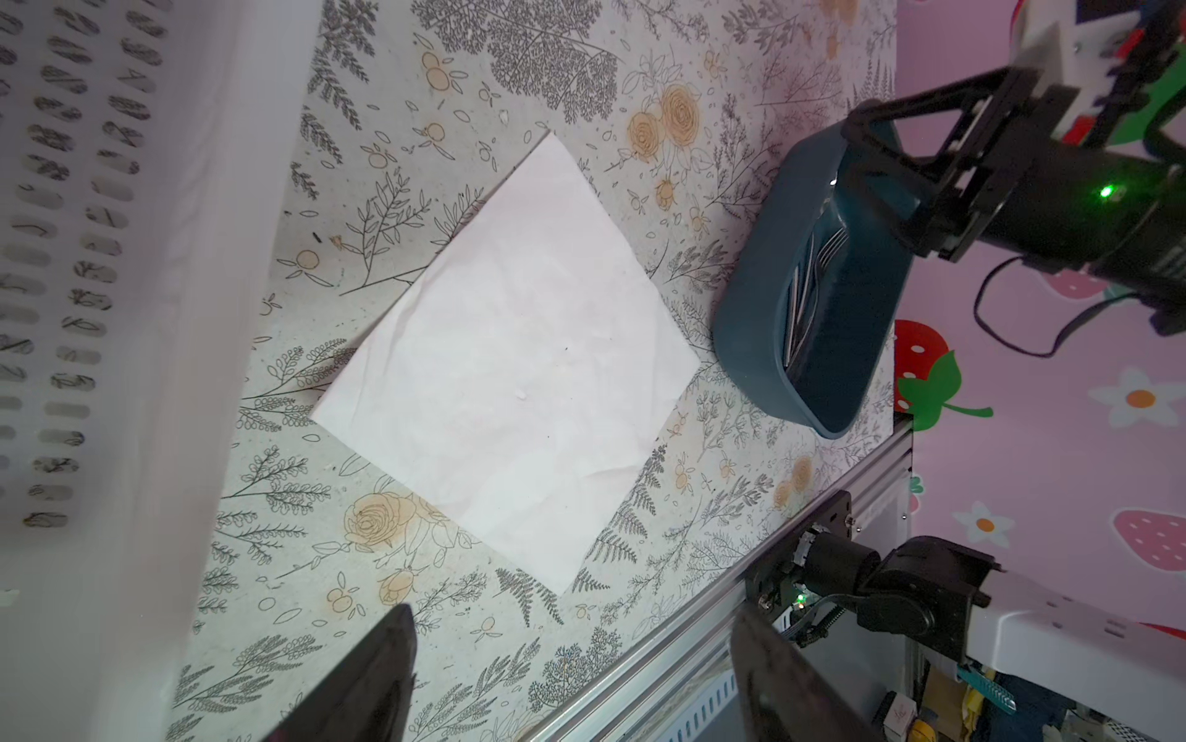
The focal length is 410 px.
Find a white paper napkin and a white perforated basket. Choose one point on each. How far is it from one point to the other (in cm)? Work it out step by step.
White paper napkin: at (508, 390), depth ≈ 25.0 cm
White perforated basket: at (150, 94), depth ≈ 15.6 cm
Offset in the image plane ≈ 15.9 cm
Depth offset = 25.0 - 15.6 = 9.4 cm
Straight-line distance = √(offset in the image plane² + depth offset²) = √(15.9² + 9.4²) = 18.5 cm
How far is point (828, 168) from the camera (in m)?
0.308
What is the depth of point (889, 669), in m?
0.649
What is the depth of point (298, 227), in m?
0.185
